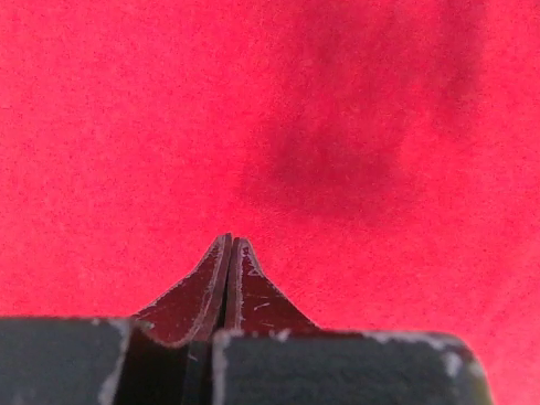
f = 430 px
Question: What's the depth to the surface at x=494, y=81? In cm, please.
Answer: Roughly 17.5 cm.

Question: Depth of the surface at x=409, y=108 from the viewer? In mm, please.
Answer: I'd say 175 mm.

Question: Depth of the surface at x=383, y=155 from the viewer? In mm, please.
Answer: Somewhere near 188 mm.

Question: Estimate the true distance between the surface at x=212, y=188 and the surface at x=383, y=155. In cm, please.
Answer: Somewhere around 7.6 cm.

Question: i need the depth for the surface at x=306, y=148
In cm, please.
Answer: It's about 18.6 cm away.

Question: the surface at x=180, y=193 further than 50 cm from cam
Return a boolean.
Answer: false

